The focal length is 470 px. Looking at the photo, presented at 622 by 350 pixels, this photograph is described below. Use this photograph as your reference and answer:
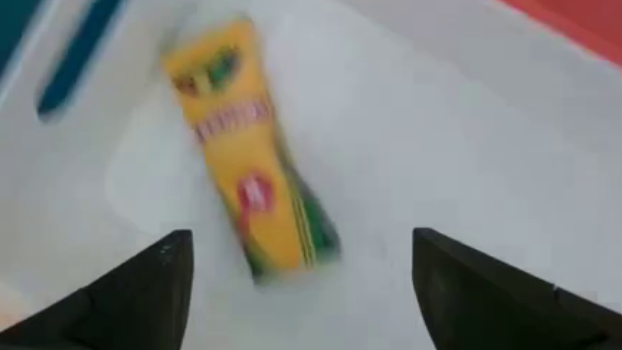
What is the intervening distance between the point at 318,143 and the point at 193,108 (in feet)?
0.169

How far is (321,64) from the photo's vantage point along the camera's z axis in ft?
0.598

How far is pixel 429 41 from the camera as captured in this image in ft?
0.593

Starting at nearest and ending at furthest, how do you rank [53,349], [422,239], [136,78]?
[53,349]
[422,239]
[136,78]

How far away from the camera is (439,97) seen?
0.616 ft

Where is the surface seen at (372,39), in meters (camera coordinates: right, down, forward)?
(0.023, -0.053, 0.184)

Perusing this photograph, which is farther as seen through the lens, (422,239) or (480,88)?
(480,88)

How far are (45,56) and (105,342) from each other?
0.101 m

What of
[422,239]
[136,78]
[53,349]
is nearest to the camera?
[53,349]

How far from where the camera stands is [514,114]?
190 millimetres

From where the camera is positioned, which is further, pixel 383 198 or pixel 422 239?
pixel 383 198

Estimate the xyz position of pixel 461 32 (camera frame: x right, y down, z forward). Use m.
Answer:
(0.054, -0.052, 0.174)

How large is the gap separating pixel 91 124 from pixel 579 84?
0.575 feet

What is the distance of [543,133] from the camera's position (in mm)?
192

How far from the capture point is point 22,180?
13.2 centimetres

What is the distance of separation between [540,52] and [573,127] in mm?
39

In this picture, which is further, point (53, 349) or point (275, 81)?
point (275, 81)

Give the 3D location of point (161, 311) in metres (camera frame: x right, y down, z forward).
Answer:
(-0.026, 0.024, 0.080)

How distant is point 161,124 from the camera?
0.179 metres

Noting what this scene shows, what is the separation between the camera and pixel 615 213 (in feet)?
0.647

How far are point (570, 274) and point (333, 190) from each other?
100 millimetres

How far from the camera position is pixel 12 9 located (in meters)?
0.175

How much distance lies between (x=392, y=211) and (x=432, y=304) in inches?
3.60
